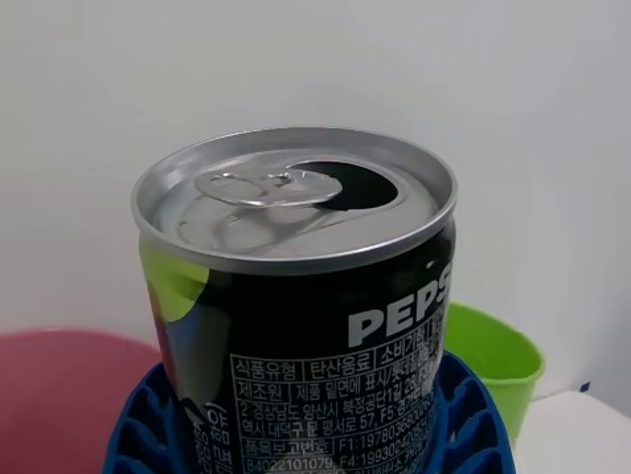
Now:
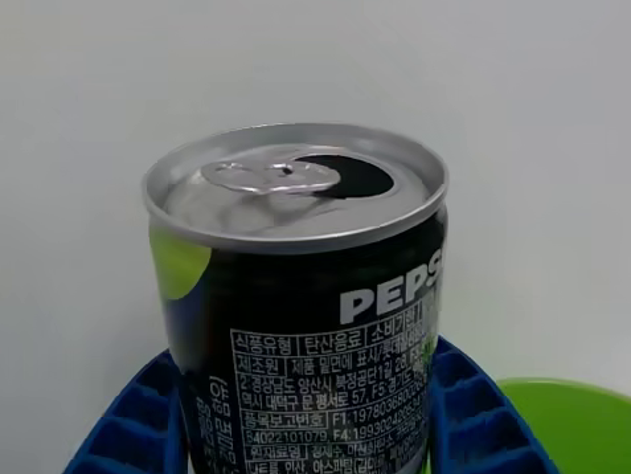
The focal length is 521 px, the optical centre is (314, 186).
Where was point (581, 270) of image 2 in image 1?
[484, 254]
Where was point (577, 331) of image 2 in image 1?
[477, 293]
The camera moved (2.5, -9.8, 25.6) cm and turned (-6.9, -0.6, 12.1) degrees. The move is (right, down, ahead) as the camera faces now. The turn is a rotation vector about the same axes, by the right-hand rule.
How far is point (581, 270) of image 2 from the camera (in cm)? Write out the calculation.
In image 1: (484, 254)
Lens distortion: small
With the camera's turn undone = (484, 254) rotated by (6.9, 0.6, -12.1) degrees = (493, 154)
Disparity in y = 154 - 270 = -116 px
Pixels from centre = 154 - 186 = -32 px
Depth = (focal length * move down - pixels from centre * move ahead) / disparity = (521 * (-9.8) - (-32) * 25.6) / (-116) = (-5105.8 - (-819.2)) / (-116) = -4286.6 / (-116) = 37.0 cm
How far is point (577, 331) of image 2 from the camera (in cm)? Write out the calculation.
In image 1: (477, 293)
Lens distortion: small
With the camera's turn undone = (477, 293) rotated by (6.9, 0.6, -12.1) degrees = (493, 193)
Disparity in y = 193 - 331 = -138 px
Pixels from centre = 193 - 186 = 7 px
Depth = (focal length * move down - pixels from centre * move ahead) / disparity = (521 * (-9.8) - 7 * 25.6) / (-138) = (-5105.8 - 179.2) / (-138) = -5285 / (-138) = 38.3 cm
